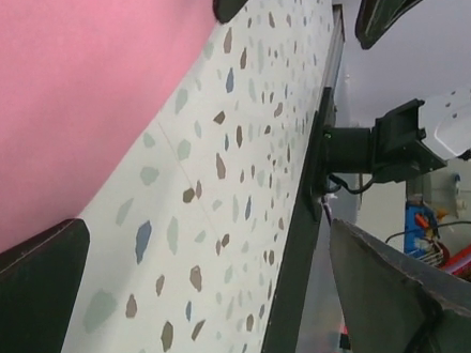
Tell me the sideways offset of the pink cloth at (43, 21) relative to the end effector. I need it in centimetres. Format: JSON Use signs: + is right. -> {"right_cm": -5.3}
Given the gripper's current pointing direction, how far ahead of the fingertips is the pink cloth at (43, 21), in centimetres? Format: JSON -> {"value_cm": 4.4}
